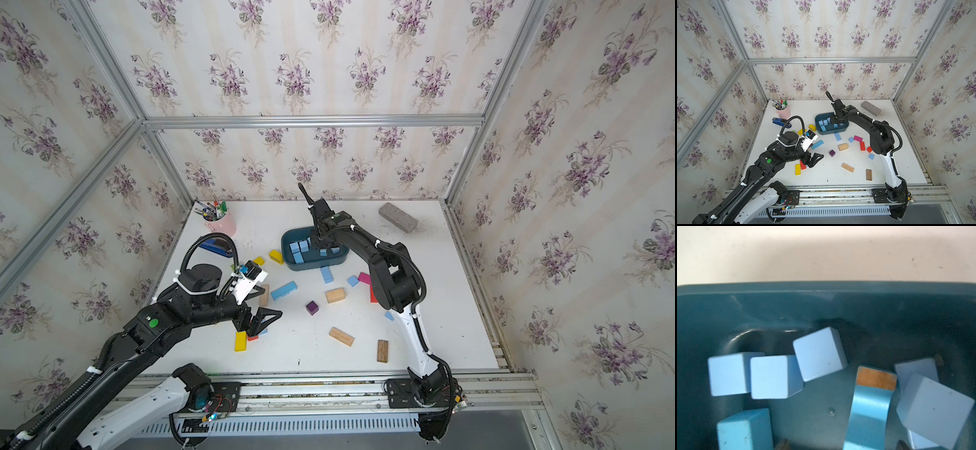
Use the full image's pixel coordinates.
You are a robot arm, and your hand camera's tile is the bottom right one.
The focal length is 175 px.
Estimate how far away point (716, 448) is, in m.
0.158
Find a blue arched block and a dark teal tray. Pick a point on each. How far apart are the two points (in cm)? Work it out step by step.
Blue arched block: at (869, 412), depth ≈ 12.7 cm
Dark teal tray: at (837, 288), depth ≈ 8.8 cm
Offset in the image plane ≈ 7.4 cm
Depth offset = 12.7 - 8.8 = 3.9 cm
Distance = √(offset in the image plane² + depth offset²) = √(7.4² + 3.9²) = 8.4 cm
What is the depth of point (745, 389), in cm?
13.4
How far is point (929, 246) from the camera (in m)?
0.145
